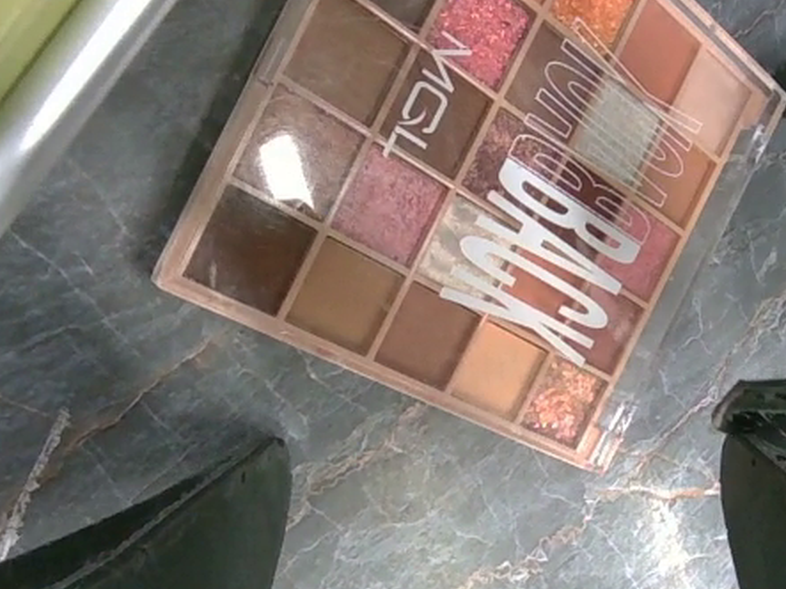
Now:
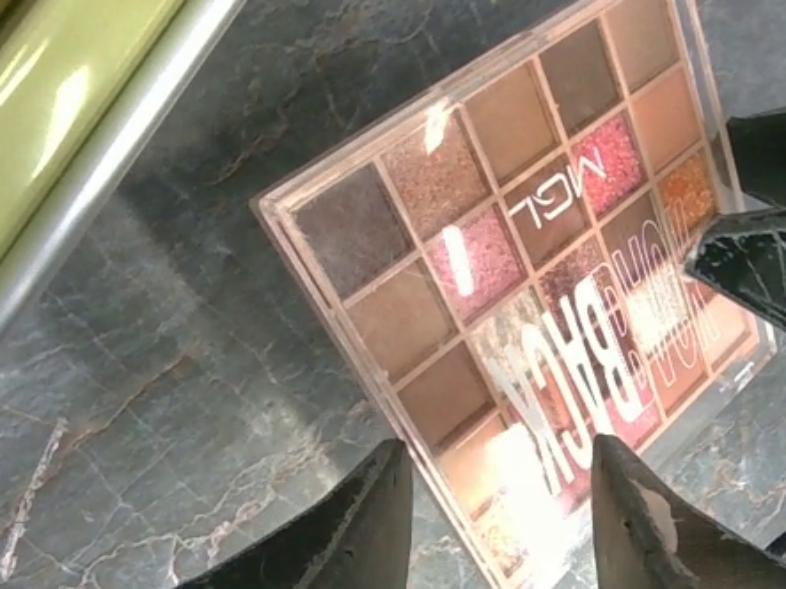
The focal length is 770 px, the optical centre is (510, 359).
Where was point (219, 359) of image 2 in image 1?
[250, 348]
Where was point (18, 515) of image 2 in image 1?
[11, 520]
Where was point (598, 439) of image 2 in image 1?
moved
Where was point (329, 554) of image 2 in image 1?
on the gripper
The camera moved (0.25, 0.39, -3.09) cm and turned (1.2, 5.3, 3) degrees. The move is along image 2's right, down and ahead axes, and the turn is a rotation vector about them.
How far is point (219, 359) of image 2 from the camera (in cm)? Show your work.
Same point in image 1: (250, 348)
Lens distortion: small
With the camera's turn undone = (250, 348) rotated by (-1.2, -5.3, -3) degrees = (168, 380)
Disparity in x = 168 - 219 = -51 px
Pixels from centre = 168 - 510 = -342 px
Depth = (focal length * move right - pixels from centre * move ahead) / disparity = (770 * 0.25 - (-342) * (-3.09)) / (-51) = (192.5 - 1056.78) / (-51) = -864.28 / (-51) = 16.9 cm
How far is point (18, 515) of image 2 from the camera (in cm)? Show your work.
Same point in image 1: (11, 520)
Lens distortion: small
With the camera's turn undone = (11, 520) rotated by (-1.2, -5.3, -3) degrees = (-89, 578)
Disparity in x = -89 - 18 = -107 px
Pixels from centre = -89 - 510 = -599 px
Depth = (focal length * move right - pixels from centre * move ahead) / disparity = (770 * 0.25 - (-599) * (-3.09)) / (-107) = (192.5 - 1850.91) / (-107) = -1658.41 / (-107) = 15.5 cm
